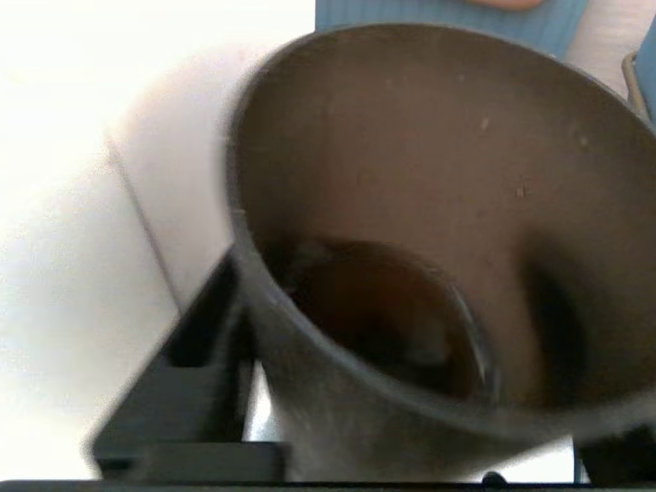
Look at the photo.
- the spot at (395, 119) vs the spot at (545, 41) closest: spot at (395, 119)
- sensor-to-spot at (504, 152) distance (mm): 80
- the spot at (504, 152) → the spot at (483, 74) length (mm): 15
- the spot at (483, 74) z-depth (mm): 75
